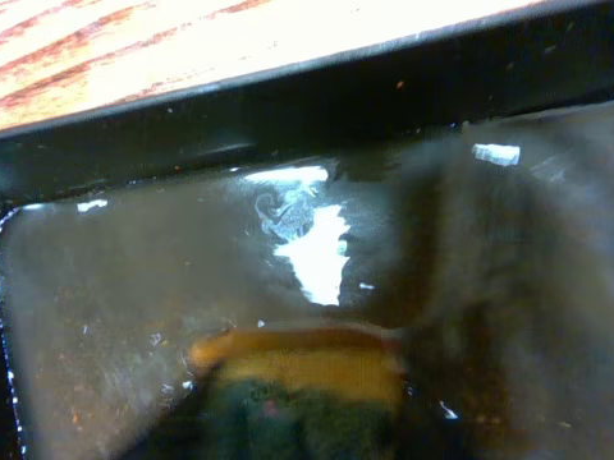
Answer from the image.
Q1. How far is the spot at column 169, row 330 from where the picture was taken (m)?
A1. 0.102 m

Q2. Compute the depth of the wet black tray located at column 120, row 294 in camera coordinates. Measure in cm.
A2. 10.4 cm

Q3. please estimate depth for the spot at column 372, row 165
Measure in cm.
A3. 8.9 cm

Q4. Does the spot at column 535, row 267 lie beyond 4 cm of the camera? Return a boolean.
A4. true

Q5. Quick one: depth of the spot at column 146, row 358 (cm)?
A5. 10.4 cm

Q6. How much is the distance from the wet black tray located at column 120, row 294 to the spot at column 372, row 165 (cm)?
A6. 7.0 cm

